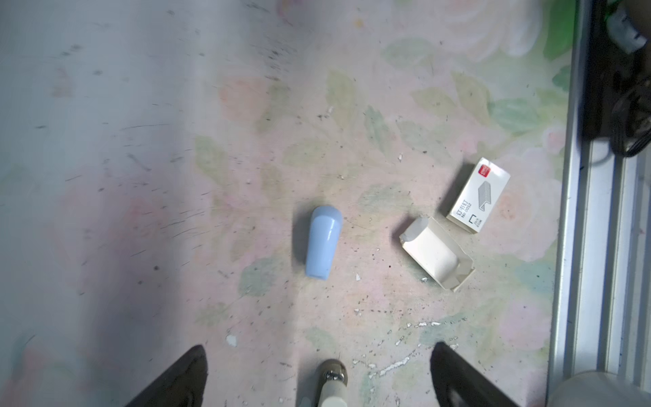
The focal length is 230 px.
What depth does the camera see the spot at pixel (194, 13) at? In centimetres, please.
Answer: Looks like 22.3 centimetres.
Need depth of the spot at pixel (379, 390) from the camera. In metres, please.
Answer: Roughly 0.222 metres from the viewpoint.
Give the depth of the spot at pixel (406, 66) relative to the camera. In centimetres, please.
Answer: That's 21.6 centimetres.
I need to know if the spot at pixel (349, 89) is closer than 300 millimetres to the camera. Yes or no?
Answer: yes
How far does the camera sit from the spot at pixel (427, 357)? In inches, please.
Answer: 8.7 inches.
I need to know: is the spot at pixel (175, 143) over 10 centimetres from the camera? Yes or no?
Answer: yes
